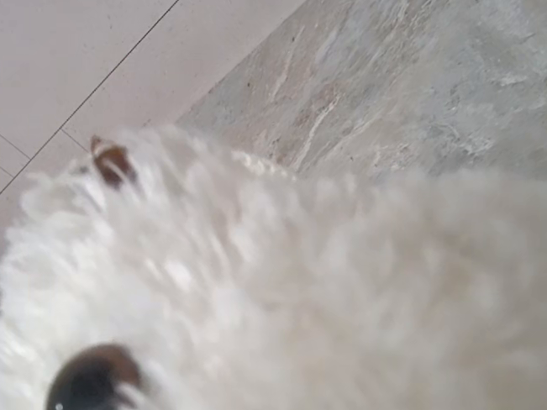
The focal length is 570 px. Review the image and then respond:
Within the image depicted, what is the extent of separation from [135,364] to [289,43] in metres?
0.524

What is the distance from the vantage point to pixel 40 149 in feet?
2.271

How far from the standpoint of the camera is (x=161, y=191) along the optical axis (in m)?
0.084

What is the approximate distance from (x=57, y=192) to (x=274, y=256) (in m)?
0.039

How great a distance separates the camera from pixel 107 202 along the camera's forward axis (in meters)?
0.085

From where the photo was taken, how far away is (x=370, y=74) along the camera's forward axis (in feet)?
1.511

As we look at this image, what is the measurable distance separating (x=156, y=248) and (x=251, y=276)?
15mm

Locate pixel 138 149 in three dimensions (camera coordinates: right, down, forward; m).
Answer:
(-0.021, -0.007, 0.089)

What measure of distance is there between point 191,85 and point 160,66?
0.037m

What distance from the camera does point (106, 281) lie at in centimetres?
7.7

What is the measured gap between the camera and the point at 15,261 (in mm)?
89

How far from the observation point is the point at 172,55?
25.26 inches

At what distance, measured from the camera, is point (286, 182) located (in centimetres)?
8.3

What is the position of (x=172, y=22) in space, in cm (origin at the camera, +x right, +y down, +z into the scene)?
(-10.6, -16.2, 62.3)

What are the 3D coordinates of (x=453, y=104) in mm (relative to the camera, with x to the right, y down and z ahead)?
(107, -51, 386)

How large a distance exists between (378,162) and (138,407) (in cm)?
34.6

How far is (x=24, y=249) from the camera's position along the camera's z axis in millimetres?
88
